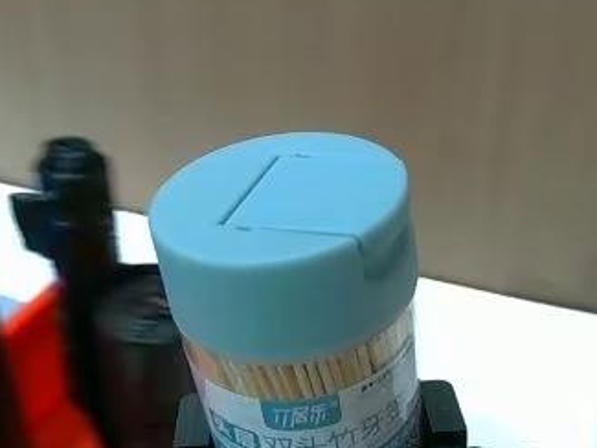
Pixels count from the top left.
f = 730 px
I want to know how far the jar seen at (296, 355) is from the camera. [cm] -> 11.4
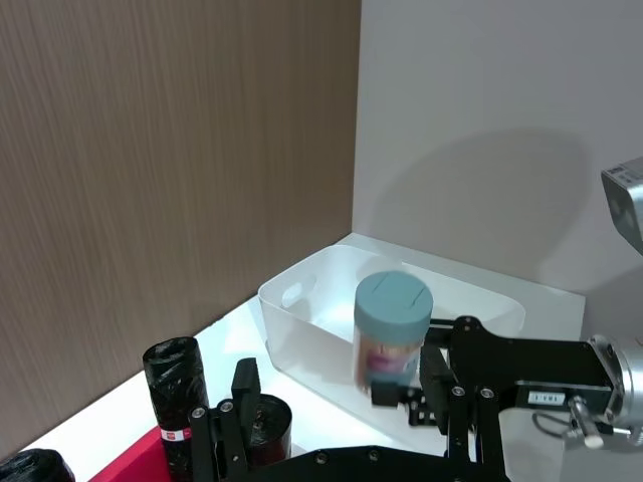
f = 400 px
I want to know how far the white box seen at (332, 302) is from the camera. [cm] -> 65.1
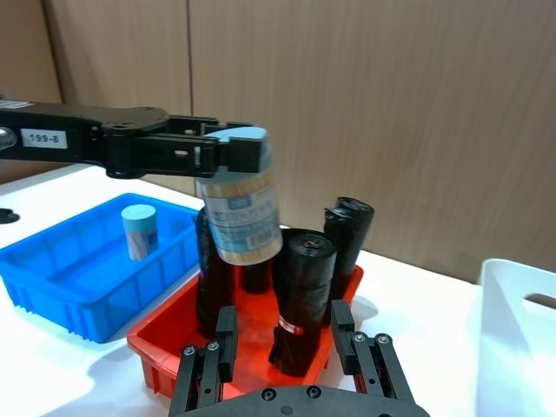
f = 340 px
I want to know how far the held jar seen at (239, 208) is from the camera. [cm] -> 21.0
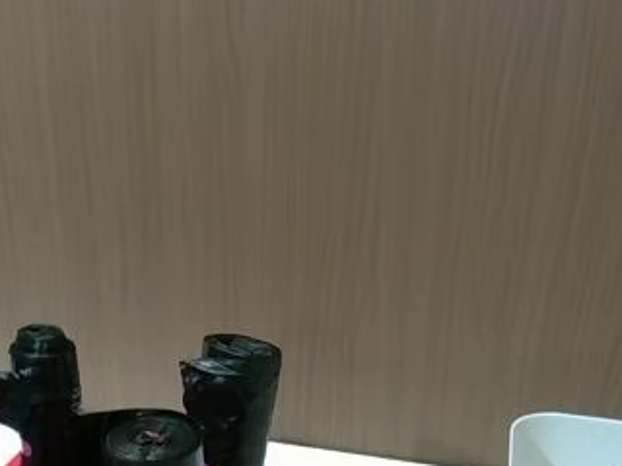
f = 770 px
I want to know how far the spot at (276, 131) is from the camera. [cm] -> 58.1
